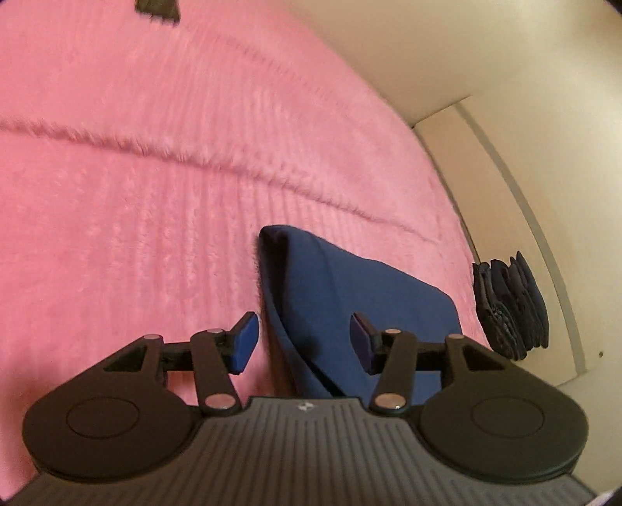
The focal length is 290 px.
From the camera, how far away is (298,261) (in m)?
0.214

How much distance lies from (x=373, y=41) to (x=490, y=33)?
0.682 meters

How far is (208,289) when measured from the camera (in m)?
0.194

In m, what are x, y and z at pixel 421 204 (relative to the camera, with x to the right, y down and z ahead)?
(0.313, -0.121, 0.729)

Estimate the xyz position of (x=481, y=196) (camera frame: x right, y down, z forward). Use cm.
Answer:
(87.8, -26.6, 122.9)

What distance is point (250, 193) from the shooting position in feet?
0.889

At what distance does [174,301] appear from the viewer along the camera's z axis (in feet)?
0.562

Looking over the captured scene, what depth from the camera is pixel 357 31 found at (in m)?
1.063

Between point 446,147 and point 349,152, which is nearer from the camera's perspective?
point 349,152

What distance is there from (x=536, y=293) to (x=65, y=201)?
1067mm

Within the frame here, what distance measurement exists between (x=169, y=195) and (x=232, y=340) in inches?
5.77

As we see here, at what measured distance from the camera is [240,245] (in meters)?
0.234

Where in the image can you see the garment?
[350,304]

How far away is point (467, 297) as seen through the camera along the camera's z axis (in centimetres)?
73.5

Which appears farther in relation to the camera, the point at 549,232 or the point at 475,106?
the point at 475,106

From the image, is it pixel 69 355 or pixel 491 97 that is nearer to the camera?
pixel 69 355

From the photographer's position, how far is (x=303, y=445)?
0.047m

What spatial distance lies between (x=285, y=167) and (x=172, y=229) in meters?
0.174
